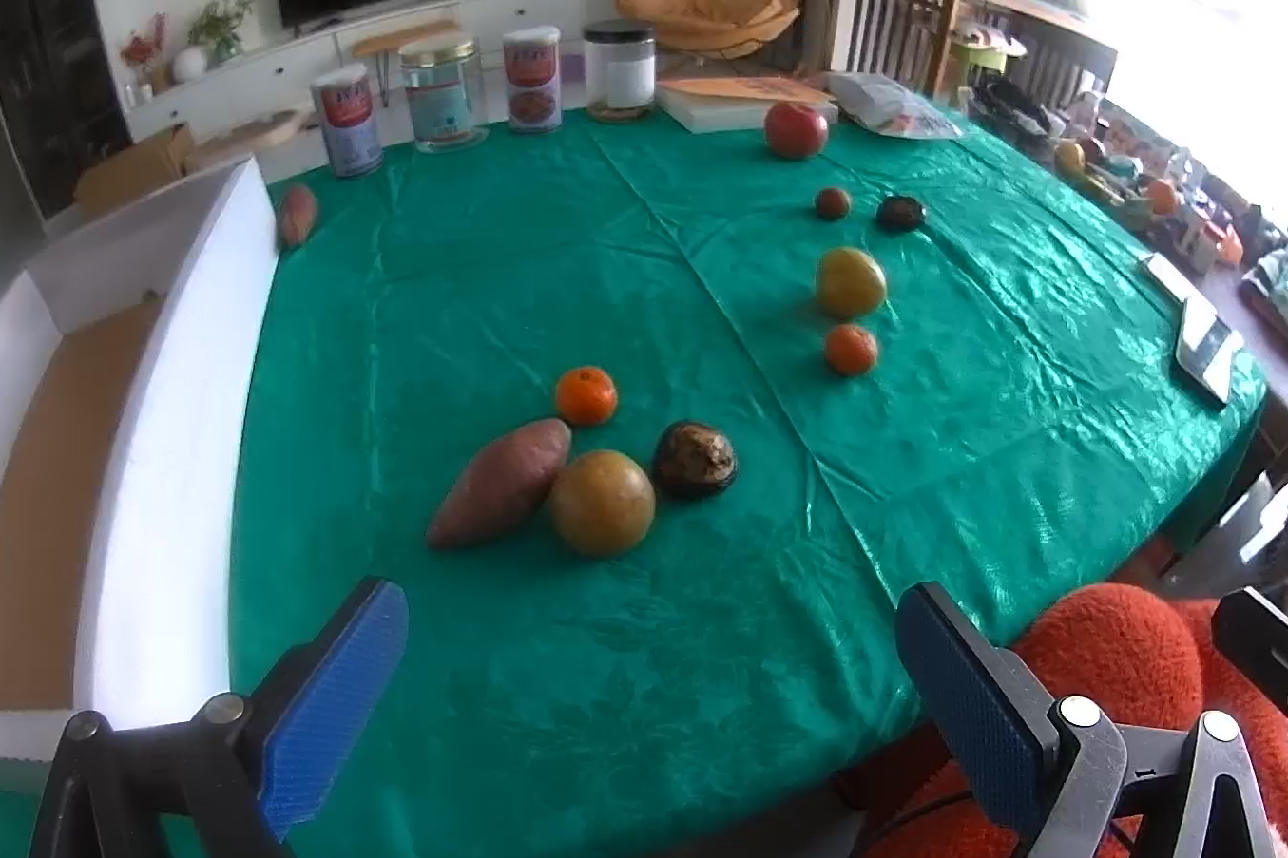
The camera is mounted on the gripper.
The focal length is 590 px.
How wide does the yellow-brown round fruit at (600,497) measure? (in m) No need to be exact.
0.05
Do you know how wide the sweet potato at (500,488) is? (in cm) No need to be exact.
4
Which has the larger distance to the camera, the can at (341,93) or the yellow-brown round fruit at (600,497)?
can
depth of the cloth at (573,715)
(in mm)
223
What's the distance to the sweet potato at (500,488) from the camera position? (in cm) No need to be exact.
26
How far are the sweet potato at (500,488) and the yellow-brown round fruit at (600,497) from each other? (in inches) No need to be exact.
2
